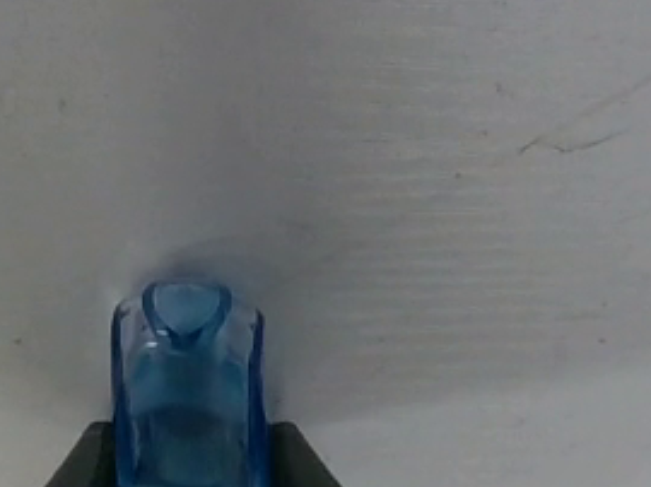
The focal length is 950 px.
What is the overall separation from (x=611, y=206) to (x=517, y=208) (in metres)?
0.01

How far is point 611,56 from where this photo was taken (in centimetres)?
11.2

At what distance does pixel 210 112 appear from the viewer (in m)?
0.11

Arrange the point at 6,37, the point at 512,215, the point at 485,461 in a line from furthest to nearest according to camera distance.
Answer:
1. the point at 485,461
2. the point at 512,215
3. the point at 6,37

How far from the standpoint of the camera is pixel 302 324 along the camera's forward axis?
0.14 meters

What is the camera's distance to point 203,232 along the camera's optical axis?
0.12 metres

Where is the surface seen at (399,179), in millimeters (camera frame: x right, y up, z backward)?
(9, 8, -120)

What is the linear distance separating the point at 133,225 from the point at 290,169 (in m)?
0.02

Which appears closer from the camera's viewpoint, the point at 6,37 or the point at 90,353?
the point at 6,37

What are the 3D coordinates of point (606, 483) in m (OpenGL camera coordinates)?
(0.050, -0.044, -0.176)

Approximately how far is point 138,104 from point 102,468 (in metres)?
0.05

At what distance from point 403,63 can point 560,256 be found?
0.132 ft

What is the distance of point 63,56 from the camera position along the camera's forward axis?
0.10 meters

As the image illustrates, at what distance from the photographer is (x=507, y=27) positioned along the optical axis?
0.11 meters

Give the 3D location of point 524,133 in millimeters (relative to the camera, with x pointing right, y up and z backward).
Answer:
(23, 13, -118)

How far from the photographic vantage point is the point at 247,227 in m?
0.12

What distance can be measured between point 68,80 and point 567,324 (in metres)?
0.08

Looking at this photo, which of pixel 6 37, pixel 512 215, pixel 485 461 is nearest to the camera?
pixel 6 37

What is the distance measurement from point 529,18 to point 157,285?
2.25 inches

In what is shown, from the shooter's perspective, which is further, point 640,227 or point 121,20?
point 640,227

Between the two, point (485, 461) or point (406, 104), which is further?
point (485, 461)

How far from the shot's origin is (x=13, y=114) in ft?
0.35

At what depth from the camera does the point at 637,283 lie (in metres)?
0.14
